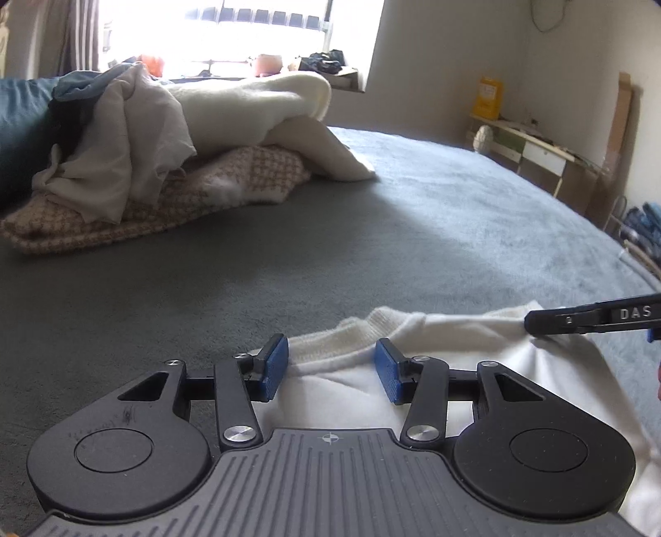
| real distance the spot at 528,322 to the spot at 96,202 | 36 cm |
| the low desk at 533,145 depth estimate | 128 cm |
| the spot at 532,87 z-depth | 152 cm |
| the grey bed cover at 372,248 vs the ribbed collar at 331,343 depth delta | 15 cm |
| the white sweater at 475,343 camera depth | 17 cm |
